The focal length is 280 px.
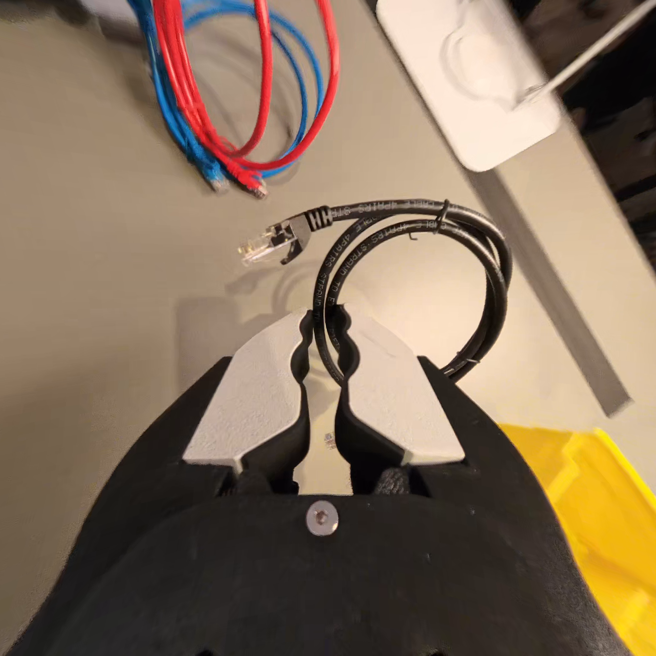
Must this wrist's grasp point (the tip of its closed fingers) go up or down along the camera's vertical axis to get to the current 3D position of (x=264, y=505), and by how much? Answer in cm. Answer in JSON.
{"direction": "down", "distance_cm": 4.2}

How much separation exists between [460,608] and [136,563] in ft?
0.166

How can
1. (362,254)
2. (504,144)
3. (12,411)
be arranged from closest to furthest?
(362,254), (12,411), (504,144)

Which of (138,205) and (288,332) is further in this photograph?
(138,205)

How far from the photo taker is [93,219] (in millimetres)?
226

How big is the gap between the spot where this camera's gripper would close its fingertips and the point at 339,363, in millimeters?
41

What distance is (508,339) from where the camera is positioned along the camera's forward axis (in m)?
0.312

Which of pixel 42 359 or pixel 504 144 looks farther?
pixel 504 144

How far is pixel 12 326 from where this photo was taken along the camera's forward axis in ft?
0.682

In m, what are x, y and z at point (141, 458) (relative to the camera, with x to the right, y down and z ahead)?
(-0.043, 0.030, 0.064)

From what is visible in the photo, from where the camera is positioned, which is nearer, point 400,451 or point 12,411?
point 400,451

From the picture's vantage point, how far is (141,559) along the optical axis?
0.147 ft

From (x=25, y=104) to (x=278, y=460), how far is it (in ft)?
1.145

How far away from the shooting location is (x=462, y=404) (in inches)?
3.04

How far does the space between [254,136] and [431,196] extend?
0.653 feet

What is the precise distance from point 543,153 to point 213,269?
1.385 feet

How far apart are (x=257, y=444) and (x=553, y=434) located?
0.263 meters

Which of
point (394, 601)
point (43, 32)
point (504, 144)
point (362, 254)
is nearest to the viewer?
point (394, 601)

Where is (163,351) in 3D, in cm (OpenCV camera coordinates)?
(-13.8, 1.9, 23.1)

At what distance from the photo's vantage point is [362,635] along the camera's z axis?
3.8 cm

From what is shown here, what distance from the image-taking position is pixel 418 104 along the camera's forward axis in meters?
0.309

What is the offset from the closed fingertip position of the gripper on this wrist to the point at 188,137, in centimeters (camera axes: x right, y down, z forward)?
(-11.6, -15.1, 8.7)

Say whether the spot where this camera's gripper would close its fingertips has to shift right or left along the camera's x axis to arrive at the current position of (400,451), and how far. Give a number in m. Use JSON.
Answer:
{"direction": "right", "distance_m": 0.018}

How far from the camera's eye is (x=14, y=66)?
222 mm

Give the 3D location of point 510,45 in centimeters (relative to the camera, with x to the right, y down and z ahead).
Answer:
(22.6, -34.9, 34.0)

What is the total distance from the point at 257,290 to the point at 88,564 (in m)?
0.220

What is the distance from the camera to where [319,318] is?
13.8 centimetres
